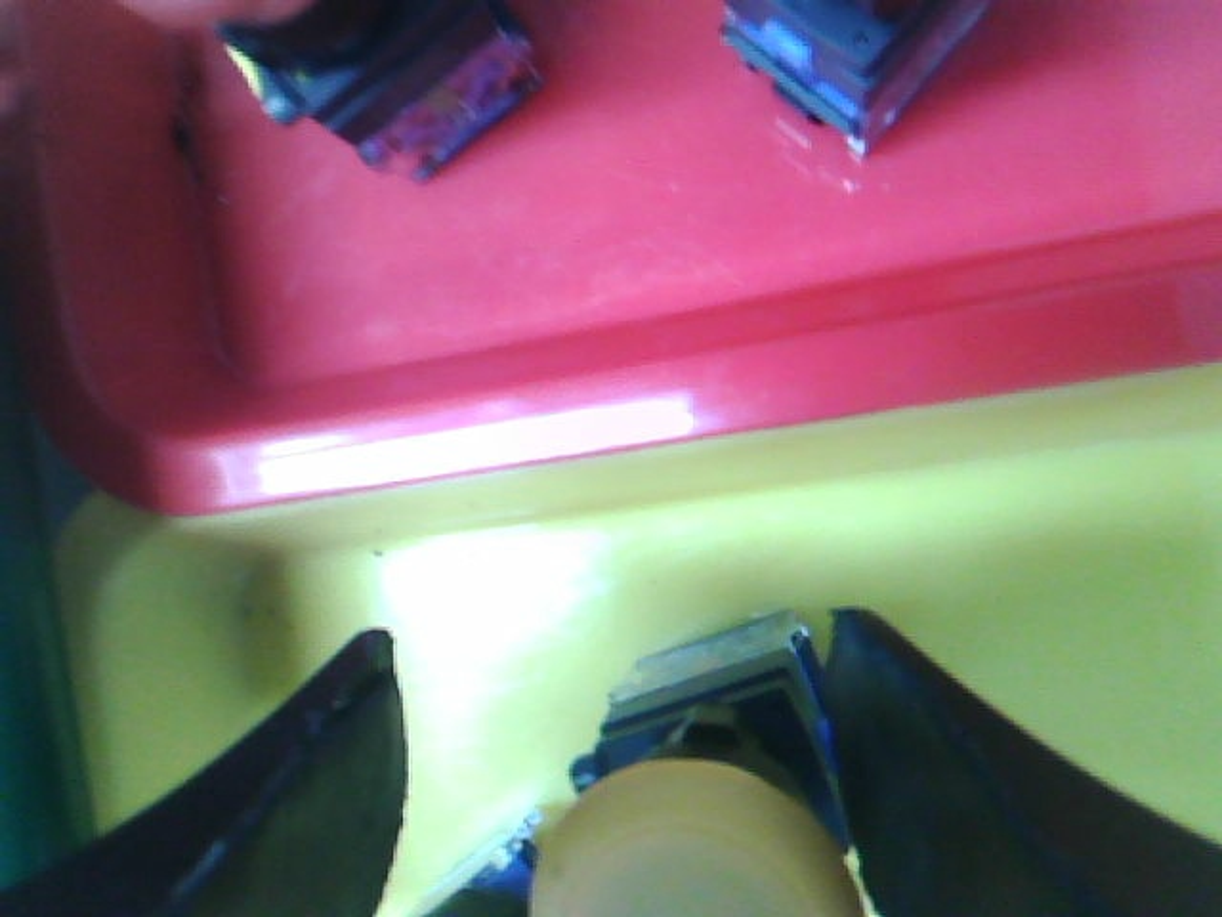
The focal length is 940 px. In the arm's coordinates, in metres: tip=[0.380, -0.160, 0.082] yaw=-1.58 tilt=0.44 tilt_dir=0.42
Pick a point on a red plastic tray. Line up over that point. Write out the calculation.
Red plastic tray: pixel (659, 258)
Where the gripper would land: (693, 614)
Gap right in the picture ≈ -0.005 m
Gap up in the picture ≈ 0.069 m
Picture right, in the arm's axes = (cos(yaw), sin(yaw)) = (cos(-1.58), sin(-1.58)) = (-0.009, -1.000)
Picture up, in the arm's axes = (-sin(yaw), cos(yaw)) = (1.000, -0.009)
Move = gap right × picture right + gap up × picture up = -0.005 × (-0.009, -1.000) + 0.069 × (1.000, -0.009) = (0.069, 0.004) m
New position = tip + move = (0.380, -0.160) + (0.069, 0.004) = (0.449, -0.156) m
Length of the move = √(0.069² + 0.004²) = 0.069 m
Lined up before the move (within 0.02 m)? 0.069 ≥ 0.02, so no
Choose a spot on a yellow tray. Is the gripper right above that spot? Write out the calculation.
Yellow tray: pixel (1033, 535)
Where the gripper would land: (693, 614)
Gap right in the picture ≈ 0.062 m
Gap up in the picture ≈ 0.015 m
Picture right, in the arm's axes = (cos(yaw), sin(yaw)) = (cos(-1.58), sin(-1.58)) = (-0.009, -1.000)
Picture up, in the arm's axes = (-sin(yaw), cos(yaw)) = (1.000, -0.009)
Move = gap right × picture right + gap up × picture up = 0.062 × (-0.009, -1.000) + 0.015 × (1.000, -0.009) = (0.014, -0.062) m
New position = tip + move = (0.380, -0.160) + (0.014, -0.062) = (0.394, -0.222) m
Length of the move = √(0.014² + (-0.062)²) = 0.064 m
Lined up (within 0.02 m)? 0.064 ≥ 0.02, so no
